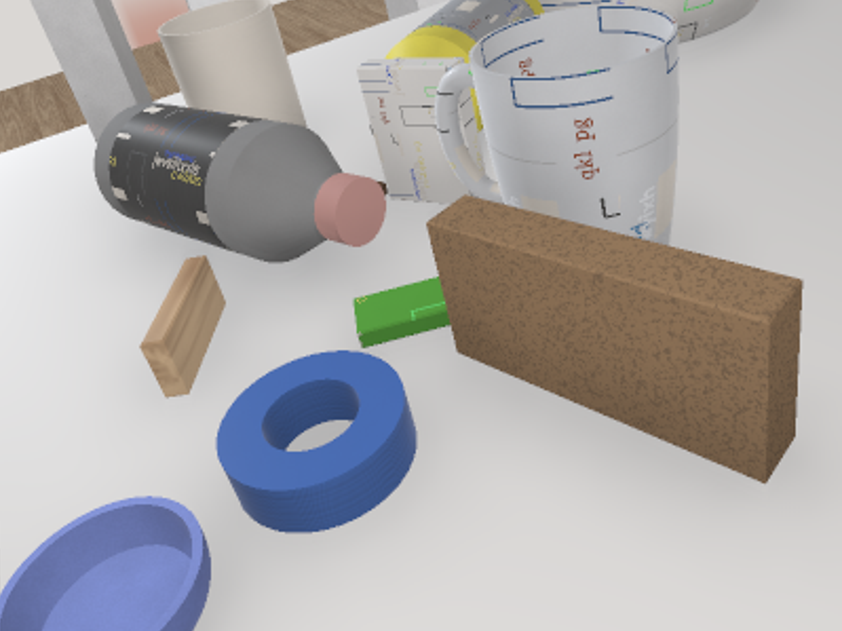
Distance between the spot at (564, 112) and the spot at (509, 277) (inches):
2.3 inches
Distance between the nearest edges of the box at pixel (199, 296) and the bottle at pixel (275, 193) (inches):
0.6 inches
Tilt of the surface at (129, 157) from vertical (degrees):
39 degrees
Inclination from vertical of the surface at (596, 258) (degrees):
88 degrees
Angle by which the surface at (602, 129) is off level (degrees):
88 degrees
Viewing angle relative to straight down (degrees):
55 degrees
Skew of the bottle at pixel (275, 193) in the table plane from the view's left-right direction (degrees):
39 degrees
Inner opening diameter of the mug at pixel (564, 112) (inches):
2.8 inches
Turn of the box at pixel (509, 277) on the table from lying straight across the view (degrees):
43 degrees
